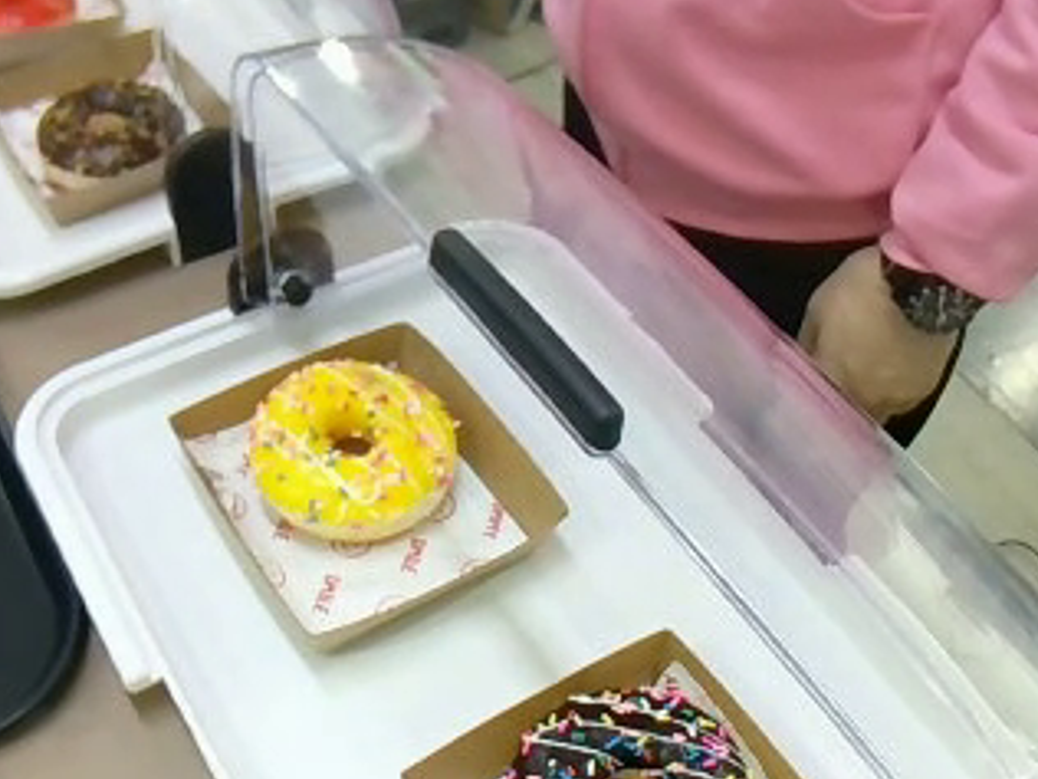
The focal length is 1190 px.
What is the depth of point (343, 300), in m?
0.62
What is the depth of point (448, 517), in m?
0.54
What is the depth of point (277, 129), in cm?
55.2
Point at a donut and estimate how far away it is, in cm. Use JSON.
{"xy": [356, 455], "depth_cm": 54.2}
